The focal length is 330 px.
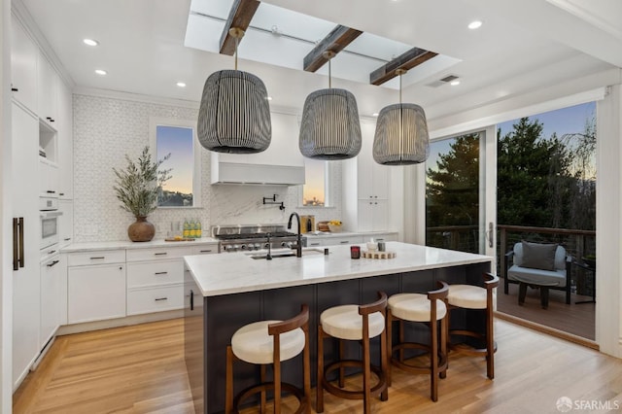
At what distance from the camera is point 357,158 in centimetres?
532

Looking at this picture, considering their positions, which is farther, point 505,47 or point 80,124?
point 80,124

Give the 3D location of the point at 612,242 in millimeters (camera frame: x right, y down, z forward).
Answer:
(2760, 324, 2994)

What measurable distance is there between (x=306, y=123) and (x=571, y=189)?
3057 millimetres

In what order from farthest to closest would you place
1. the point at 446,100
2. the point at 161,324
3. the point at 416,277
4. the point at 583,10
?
the point at 446,100 → the point at 161,324 → the point at 416,277 → the point at 583,10

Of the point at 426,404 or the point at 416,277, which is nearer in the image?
the point at 426,404

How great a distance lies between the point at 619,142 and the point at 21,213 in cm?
494

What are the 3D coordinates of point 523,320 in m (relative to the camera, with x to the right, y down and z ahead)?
(2.45, 1.31, 3.78)

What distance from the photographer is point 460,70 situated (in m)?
3.57

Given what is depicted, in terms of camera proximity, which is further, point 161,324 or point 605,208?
point 161,324

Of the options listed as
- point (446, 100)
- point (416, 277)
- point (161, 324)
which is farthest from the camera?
point (446, 100)

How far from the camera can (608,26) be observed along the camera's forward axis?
2.21 meters

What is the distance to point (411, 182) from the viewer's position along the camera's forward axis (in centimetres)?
555

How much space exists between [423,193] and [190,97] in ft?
12.5

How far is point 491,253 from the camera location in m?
4.17

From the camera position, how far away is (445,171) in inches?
197

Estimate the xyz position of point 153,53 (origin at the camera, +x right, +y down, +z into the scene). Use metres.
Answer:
(-1.52, -1.48, 3.16)

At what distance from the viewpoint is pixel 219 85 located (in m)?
2.10

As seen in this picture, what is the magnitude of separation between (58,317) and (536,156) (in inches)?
219

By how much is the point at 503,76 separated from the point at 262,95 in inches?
119

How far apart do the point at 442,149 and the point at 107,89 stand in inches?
185

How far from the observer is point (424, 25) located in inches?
104

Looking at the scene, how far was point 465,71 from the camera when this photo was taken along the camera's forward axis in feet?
11.8
